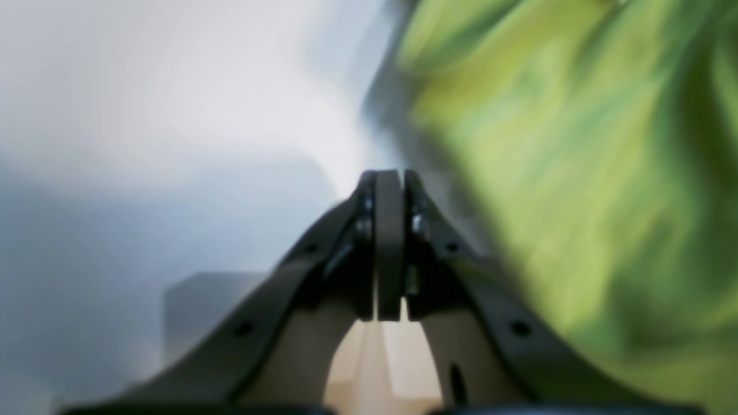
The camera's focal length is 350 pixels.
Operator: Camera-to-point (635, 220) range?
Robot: 146 mm
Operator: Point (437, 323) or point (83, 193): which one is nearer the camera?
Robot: point (437, 323)
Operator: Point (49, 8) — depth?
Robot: 134 mm
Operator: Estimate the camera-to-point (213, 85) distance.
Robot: 135 mm
